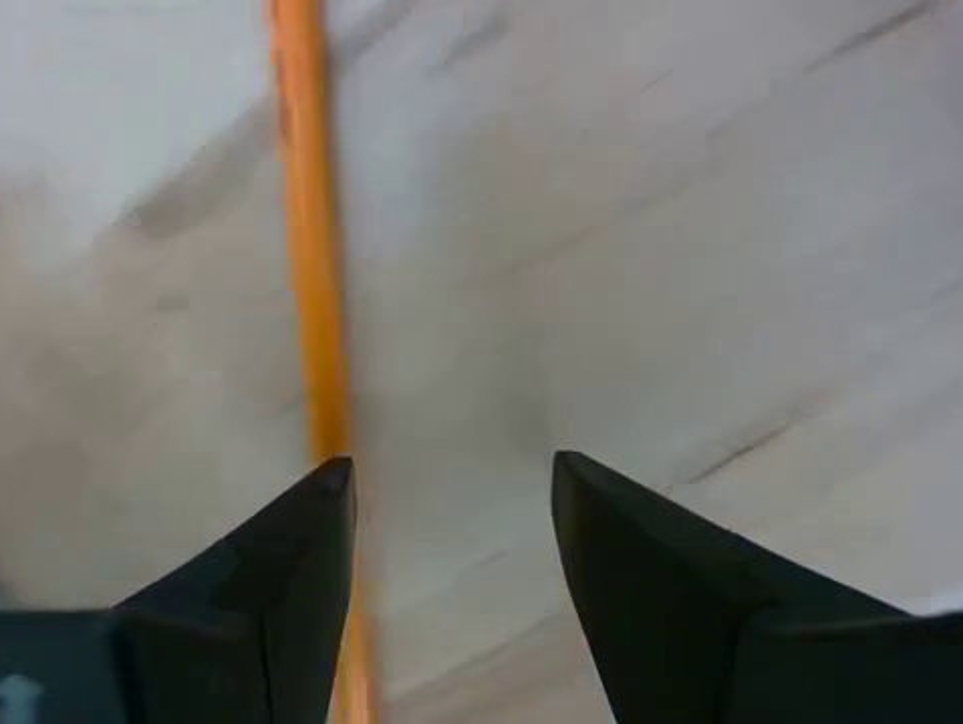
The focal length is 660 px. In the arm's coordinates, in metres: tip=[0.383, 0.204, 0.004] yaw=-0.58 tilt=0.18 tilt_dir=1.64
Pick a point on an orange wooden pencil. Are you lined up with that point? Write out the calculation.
Orange wooden pencil: pixel (299, 53)
Going straight down, the gripper lands at: (450, 468)
Offset right in the image ≈ -0.023 m
Offset up in the image ≈ 0.068 m
Image right, in the arm's axes = (cos(yaw), sin(yaw)) = (cos(-0.58), sin(-0.58)) = (0.836, -0.548)
Image up, in the arm's axes = (-sin(yaw), cos(yaw)) = (0.548, 0.836)
Move = offset right × image right + offset up × image up = -0.023 × (0.836, -0.548) + 0.068 × (0.548, 0.836) = (0.018, 0.069) m
New position = tip + move = (0.383, 0.204) + (0.018, 0.069) = (0.401, 0.273) m
Length of the move = √(0.018² + 0.069²) = 0.071 m
Lined up (within 0.02 m)? 0.071 ≥ 0.02, so no
